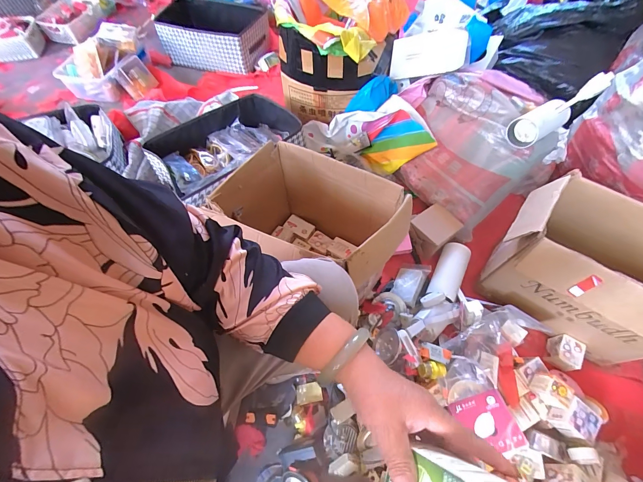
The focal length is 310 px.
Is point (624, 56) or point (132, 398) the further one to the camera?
point (624, 56)

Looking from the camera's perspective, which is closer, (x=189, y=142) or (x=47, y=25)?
(x=189, y=142)

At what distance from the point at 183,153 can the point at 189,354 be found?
89.8 centimetres

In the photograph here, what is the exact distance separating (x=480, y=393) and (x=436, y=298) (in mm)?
234

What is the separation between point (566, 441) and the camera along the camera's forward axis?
2.160 ft

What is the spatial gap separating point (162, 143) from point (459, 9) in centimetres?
125.1

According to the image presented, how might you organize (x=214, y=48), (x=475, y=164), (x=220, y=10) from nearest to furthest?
(x=475, y=164), (x=214, y=48), (x=220, y=10)

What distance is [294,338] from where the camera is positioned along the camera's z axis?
0.321 metres

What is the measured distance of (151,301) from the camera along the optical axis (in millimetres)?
245

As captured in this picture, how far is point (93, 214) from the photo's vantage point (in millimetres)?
193

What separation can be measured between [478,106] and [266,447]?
3.434 ft

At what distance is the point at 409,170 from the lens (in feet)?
3.194

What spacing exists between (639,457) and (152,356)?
104.9 cm

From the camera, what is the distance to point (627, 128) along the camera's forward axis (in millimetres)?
786

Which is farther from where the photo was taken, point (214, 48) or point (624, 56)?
point (214, 48)

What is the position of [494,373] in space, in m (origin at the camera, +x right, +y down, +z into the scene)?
(0.393, 0.302, 0.697)

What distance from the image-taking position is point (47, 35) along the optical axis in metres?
1.740

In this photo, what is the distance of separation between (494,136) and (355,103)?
0.422 meters

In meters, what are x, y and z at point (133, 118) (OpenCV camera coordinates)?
(-0.664, -0.434, 1.084)

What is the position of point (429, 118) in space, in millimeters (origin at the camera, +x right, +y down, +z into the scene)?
(347, -397, 991)

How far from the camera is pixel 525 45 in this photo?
3.625 feet

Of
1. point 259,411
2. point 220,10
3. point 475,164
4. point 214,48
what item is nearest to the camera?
point 259,411

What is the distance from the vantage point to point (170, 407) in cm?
23.7
